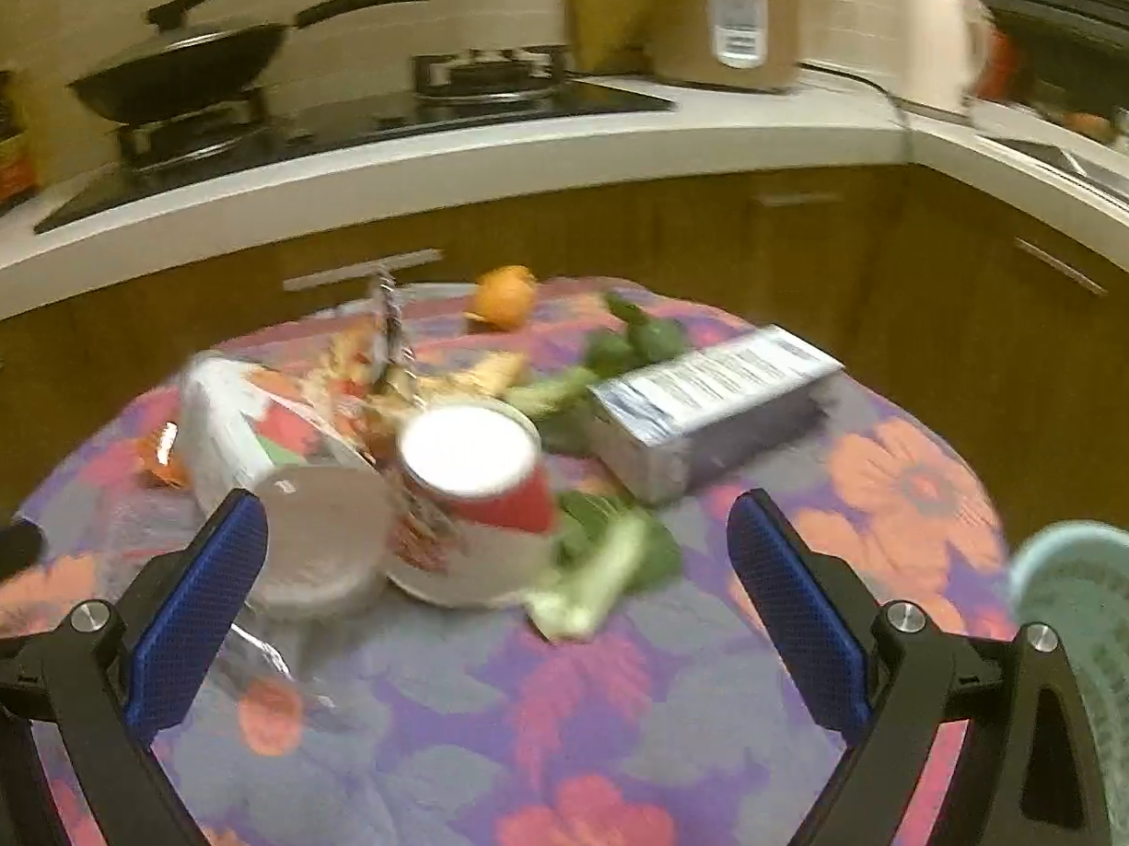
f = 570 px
Trimming the picture strip by strip from its top, does the orange at (506, 296) survive longer than the red paper cup at (477, 473)?
=> No.
Pulled directly away from the camera, would the orange at (506, 296) lead the way ahead of the red paper cup at (477, 473)?
=> Yes.
To focus on the orange at (506, 296) instead of the red paper cup at (477, 473), should a photographer set the lens nearer or farther?
=> Farther.
Which has less clearance from the photo's top edge, the red paper cup at (477, 473) or the orange at (506, 296)?
=> The orange.
